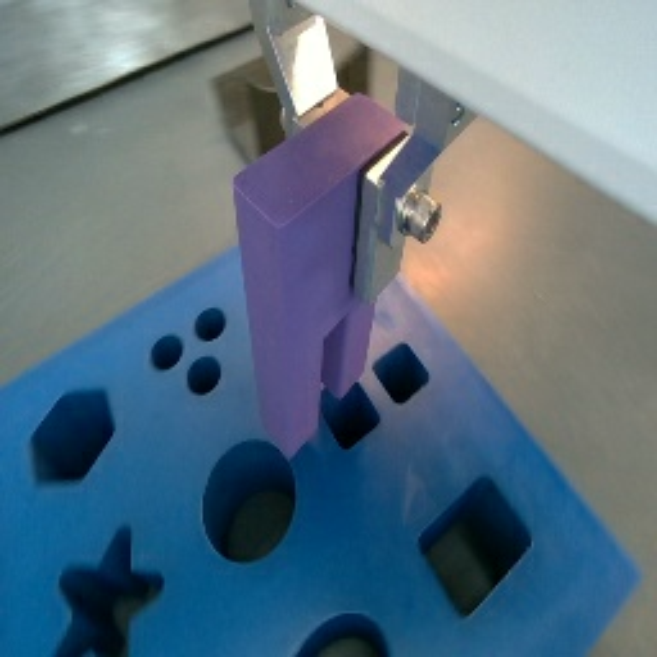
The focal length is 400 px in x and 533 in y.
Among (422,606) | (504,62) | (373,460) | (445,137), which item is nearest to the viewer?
(504,62)

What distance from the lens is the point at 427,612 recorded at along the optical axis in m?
0.158

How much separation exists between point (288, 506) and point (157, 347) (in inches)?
3.96

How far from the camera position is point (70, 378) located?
0.218 metres

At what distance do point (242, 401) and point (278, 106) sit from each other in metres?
0.206

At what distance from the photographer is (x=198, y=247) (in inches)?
13.24

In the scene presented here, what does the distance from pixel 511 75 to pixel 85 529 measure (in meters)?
0.204

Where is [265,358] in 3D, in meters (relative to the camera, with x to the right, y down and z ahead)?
(-0.020, 0.007, 0.149)

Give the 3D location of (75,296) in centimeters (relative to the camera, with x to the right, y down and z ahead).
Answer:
(-19.6, -2.1, 31.8)

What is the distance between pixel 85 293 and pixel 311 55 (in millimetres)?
268

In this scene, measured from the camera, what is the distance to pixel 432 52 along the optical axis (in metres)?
0.069

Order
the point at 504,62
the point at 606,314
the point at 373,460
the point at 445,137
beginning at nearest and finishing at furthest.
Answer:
the point at 504,62 → the point at 445,137 → the point at 373,460 → the point at 606,314

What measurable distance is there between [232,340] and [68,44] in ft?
1.316

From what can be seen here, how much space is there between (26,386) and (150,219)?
0.170 m

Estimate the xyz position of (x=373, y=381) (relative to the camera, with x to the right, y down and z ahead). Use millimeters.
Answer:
(27, 19, 209)

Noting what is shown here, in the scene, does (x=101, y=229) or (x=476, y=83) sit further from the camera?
(x=101, y=229)

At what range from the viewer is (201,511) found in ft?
0.594

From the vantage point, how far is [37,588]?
0.169 m

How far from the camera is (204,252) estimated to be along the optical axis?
0.333 metres

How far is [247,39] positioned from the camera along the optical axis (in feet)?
1.673

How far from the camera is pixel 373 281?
0.138 metres

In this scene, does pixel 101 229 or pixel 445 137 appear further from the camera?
pixel 101 229

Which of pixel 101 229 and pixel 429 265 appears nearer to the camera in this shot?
pixel 429 265
